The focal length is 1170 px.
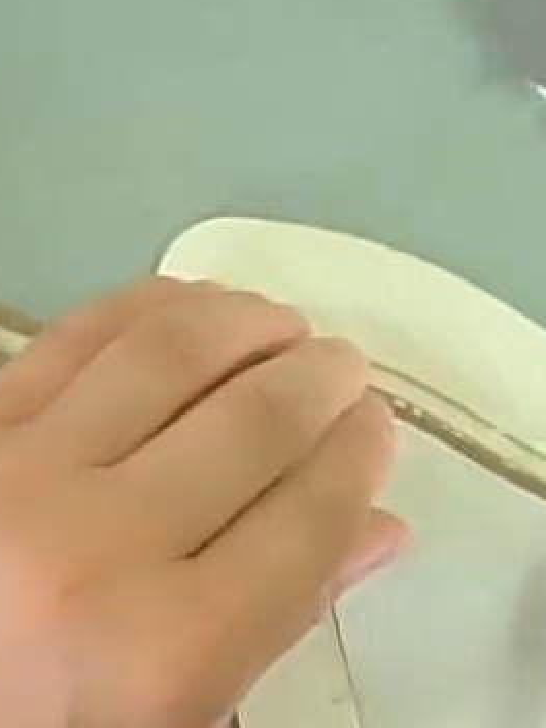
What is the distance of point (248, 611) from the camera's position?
195 mm

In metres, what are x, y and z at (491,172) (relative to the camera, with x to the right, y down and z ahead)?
(0.048, -0.042, 0.257)

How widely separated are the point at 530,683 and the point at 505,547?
1.11 inches

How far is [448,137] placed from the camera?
25.8 centimetres

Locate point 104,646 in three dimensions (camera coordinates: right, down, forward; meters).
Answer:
(-0.026, 0.044, 0.183)

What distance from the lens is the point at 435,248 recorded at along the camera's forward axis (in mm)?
256

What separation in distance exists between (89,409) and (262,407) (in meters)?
0.030

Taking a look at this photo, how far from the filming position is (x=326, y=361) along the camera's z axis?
22.2cm

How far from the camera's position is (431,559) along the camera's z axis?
0.247 meters

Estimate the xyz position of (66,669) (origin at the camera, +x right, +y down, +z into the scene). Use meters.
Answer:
(-0.032, 0.048, 0.183)

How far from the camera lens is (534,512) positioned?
0.250 meters

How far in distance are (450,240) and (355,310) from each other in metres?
0.029

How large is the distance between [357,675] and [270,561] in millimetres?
57

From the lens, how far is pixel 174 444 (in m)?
0.196

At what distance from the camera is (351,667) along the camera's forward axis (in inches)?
9.59

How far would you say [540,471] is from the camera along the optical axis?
0.822 feet
